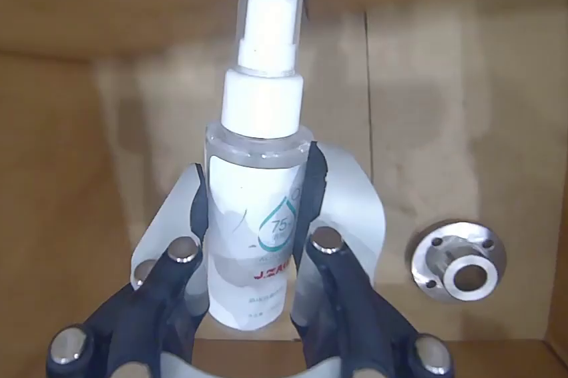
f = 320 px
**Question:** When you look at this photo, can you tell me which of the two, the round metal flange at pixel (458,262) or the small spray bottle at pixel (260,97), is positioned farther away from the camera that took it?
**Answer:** the round metal flange

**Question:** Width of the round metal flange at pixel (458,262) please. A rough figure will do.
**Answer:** 58 millimeters

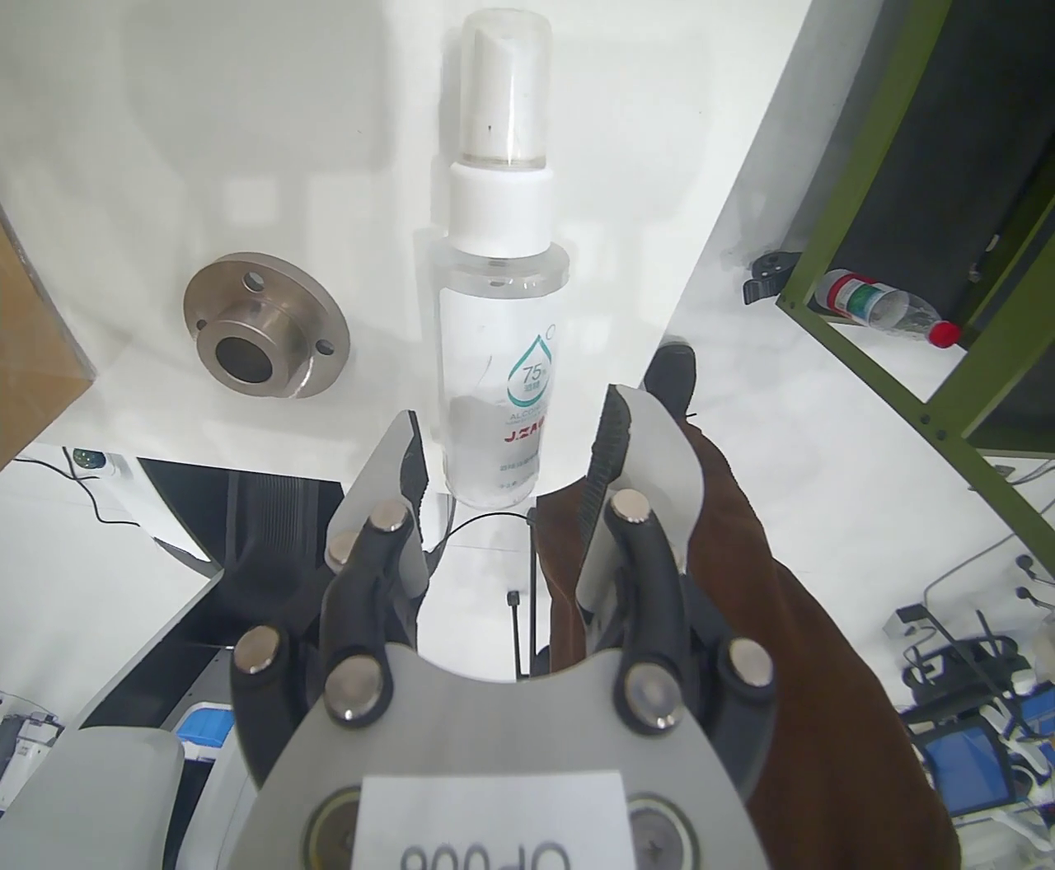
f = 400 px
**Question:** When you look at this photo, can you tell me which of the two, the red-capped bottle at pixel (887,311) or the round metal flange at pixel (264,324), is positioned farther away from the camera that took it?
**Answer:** the red-capped bottle

